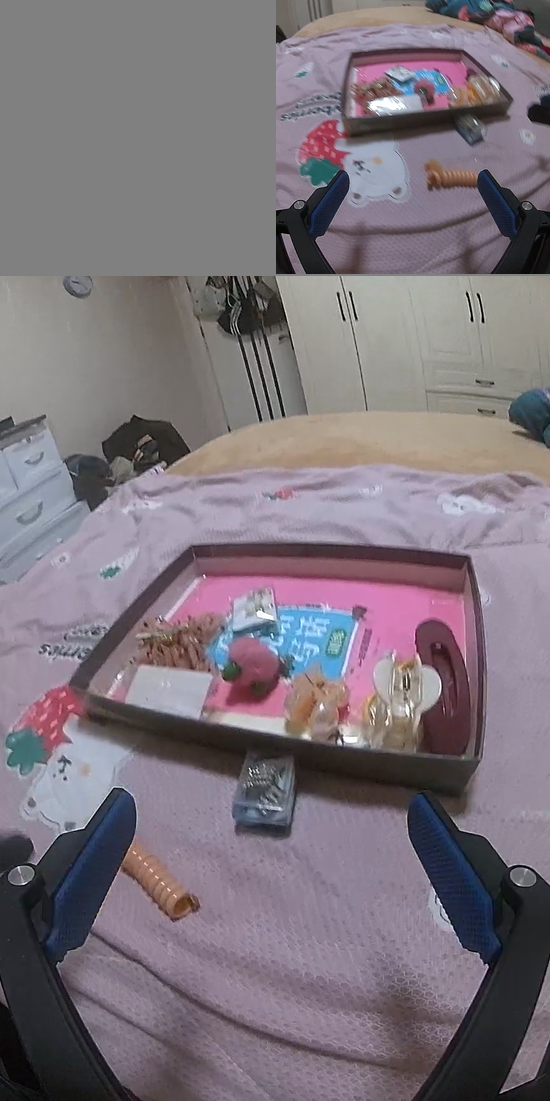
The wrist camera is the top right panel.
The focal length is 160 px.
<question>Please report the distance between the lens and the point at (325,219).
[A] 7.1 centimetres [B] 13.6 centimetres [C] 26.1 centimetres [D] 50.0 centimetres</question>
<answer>[A] 7.1 centimetres</answer>
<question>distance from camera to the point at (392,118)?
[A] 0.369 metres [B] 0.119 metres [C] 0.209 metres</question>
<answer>[C] 0.209 metres</answer>
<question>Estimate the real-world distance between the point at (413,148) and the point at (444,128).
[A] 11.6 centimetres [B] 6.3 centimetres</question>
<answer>[B] 6.3 centimetres</answer>
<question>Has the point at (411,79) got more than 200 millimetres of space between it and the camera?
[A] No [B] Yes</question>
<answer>[B] Yes</answer>
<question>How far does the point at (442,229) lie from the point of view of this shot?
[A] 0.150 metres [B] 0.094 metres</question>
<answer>[A] 0.150 metres</answer>
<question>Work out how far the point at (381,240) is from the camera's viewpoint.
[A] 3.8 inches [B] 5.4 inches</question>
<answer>[B] 5.4 inches</answer>
